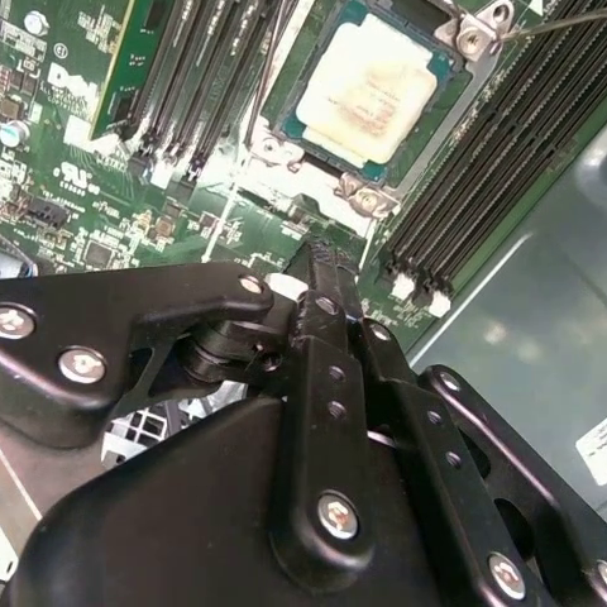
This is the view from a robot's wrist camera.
check: width of the cpu at pixel [371, 90] < 1 in?
No.

What's the z-distance of the cpu at pixel [371, 90] from the camera?
7 in.

